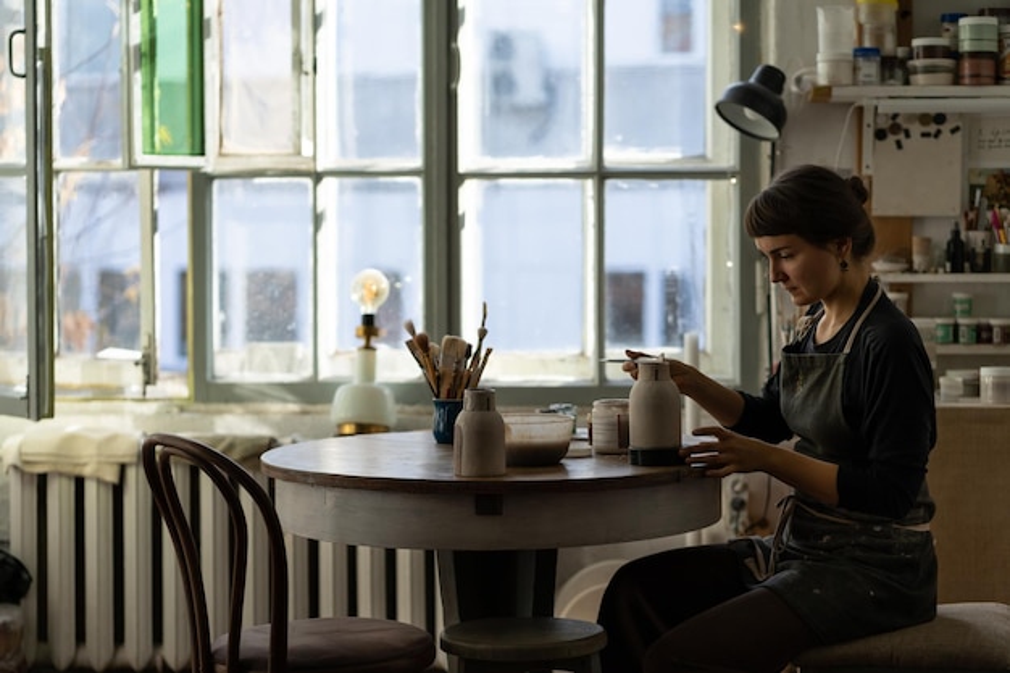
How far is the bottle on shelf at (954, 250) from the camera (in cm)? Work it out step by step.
Opposite edges: (956, 223), (956, 273)
Actual size: about 13.8 cm
Apparent size = 273 - 223 = 50 px
Focal length: about 2360 px
Distance from the camera = focal length * actual size / apparent size = 2360 * 13.8 / 50 = 651.4 cm
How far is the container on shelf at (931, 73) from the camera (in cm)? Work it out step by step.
Opposite edges: (908, 71), (955, 71)
Actual size: about 12.6 cm
Apparent size = 955 - 908 = 47 px
Distance from the camera = focal length * actual size / apparent size = 2360 * 12.6 / 47 = 632.7 cm
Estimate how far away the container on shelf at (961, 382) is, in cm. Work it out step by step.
Opposite edges: (943, 384), (979, 384)
Actual size: about 9.8 cm
Apparent size = 979 - 943 = 36 px
Distance from the camera = focal length * actual size / apparent size = 2360 * 9.8 / 36 = 642.4 cm
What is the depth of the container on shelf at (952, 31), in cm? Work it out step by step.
Opposite edges: (963, 13), (953, 49)
Actual size: about 10.3 cm
Apparent size = sqrt((963 - 953)^2 + (49 - 13)^2) = 37 px
Distance from the camera = focal length * actual size / apparent size = 2360 * 10.3 / 37 = 657.0 cm
